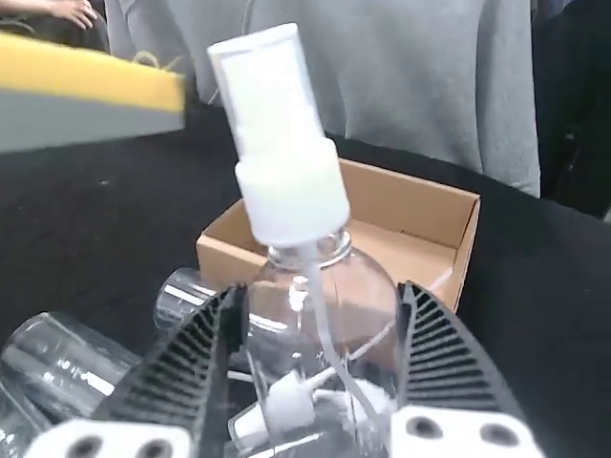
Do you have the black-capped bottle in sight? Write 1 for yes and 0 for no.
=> 0
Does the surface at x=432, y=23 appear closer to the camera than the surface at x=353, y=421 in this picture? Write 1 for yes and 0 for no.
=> 0
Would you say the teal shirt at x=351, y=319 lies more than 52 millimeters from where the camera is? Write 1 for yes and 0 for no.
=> I don't see a teal shirt.
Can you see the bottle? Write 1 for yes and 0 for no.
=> 1
